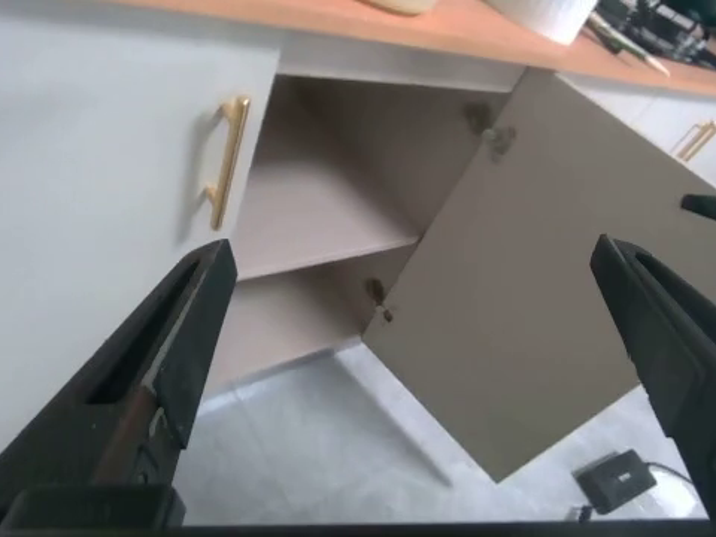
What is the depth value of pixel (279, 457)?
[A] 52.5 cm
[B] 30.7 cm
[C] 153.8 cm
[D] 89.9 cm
[D]
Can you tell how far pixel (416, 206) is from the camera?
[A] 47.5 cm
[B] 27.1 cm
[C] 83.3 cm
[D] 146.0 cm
[C]
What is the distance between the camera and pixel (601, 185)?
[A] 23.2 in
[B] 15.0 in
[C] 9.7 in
[A]
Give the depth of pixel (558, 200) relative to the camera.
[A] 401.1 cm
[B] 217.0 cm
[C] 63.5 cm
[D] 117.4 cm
[C]
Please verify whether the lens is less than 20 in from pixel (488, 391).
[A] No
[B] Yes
[A]
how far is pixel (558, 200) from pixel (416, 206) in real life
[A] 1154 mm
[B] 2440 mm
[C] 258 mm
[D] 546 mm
[C]
